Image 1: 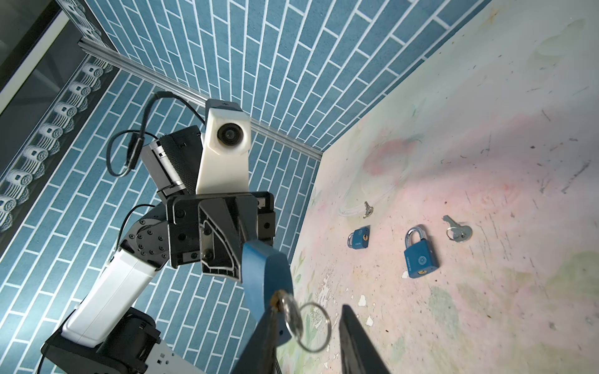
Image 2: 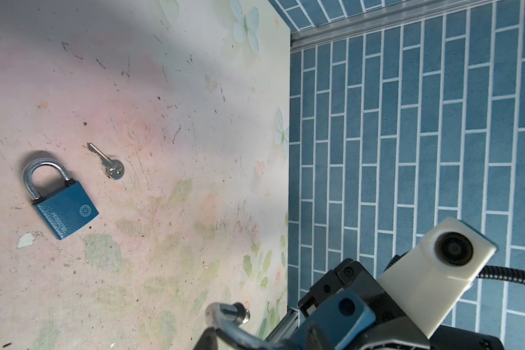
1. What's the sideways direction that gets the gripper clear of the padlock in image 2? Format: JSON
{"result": "right"}
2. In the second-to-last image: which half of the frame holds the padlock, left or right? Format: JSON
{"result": "right"}
